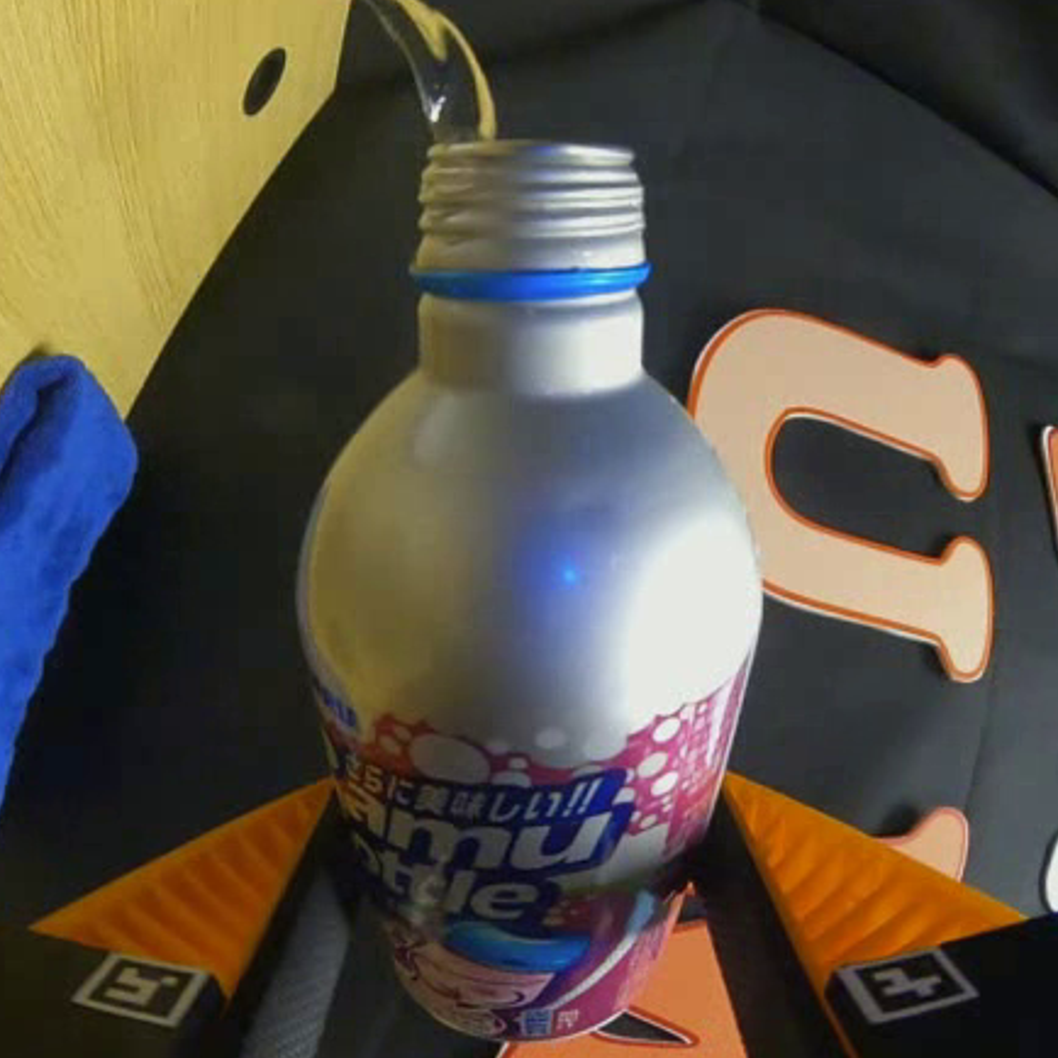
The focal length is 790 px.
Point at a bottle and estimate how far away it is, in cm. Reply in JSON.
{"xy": [527, 569], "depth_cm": 8.3}
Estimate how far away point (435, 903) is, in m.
0.10
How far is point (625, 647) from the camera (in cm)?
8.4
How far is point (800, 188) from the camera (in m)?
0.67
